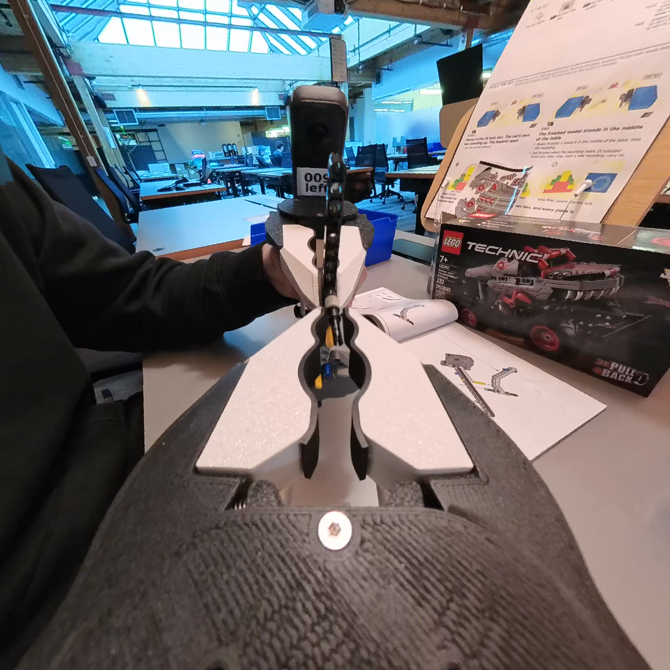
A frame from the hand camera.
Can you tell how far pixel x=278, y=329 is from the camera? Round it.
18 inches
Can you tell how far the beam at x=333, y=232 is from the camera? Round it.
6 inches
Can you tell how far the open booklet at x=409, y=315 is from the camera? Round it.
16 inches
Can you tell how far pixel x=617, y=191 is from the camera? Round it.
14 inches
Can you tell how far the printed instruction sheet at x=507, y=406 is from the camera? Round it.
11 inches
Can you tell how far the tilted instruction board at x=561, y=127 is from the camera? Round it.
16 inches
